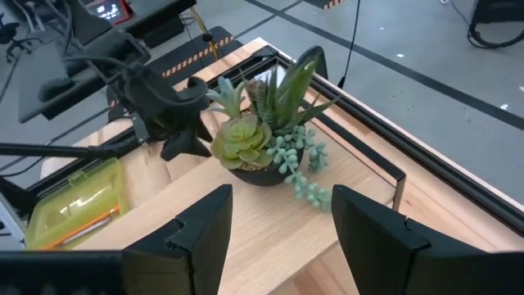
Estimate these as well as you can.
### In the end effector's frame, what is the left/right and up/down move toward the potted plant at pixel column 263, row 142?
left: 0.7 cm and down: 3.2 cm

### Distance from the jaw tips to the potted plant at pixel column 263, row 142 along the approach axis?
15.9 cm

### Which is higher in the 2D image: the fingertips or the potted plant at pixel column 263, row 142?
the potted plant at pixel column 263, row 142

